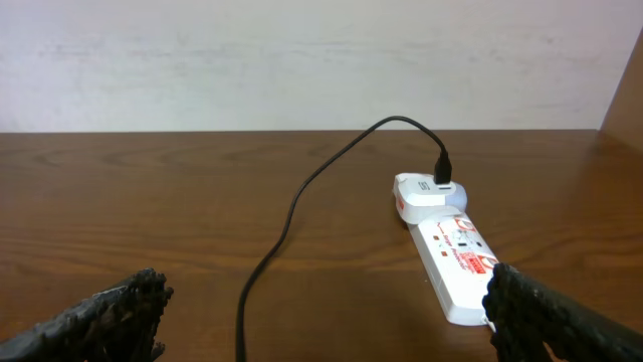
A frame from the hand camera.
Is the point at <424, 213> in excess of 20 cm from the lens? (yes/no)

yes

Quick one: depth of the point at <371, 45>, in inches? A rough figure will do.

21 in

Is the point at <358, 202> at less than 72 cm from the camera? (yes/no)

yes

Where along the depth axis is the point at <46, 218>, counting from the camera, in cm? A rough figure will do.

39 cm

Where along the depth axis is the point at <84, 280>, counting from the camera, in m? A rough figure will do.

0.31 m

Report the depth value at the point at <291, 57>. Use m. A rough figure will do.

0.55 m

